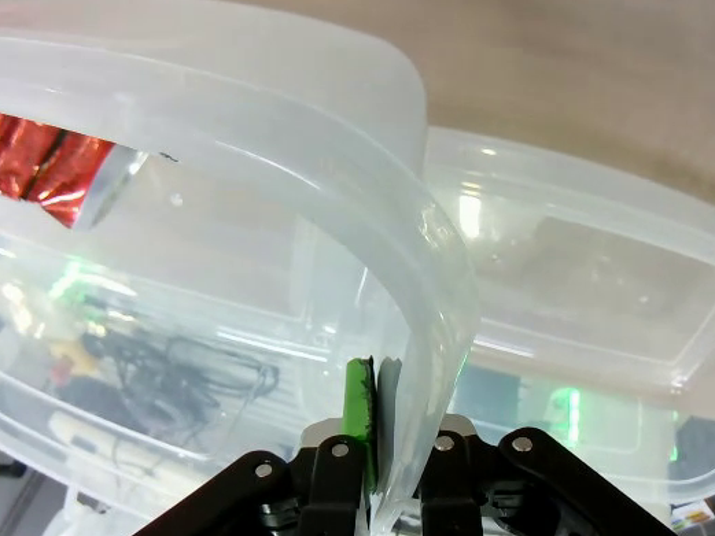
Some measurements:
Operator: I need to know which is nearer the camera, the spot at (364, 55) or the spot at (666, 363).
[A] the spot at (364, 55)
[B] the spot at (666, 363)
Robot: A
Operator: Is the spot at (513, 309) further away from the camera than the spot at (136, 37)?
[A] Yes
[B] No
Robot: A
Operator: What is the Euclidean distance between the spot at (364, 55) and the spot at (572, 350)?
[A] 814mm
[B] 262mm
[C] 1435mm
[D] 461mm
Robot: B
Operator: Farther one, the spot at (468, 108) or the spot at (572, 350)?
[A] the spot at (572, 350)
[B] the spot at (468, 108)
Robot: A
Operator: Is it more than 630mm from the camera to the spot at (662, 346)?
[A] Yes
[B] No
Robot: B
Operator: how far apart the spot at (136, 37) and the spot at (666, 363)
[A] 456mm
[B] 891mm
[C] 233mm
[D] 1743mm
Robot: A
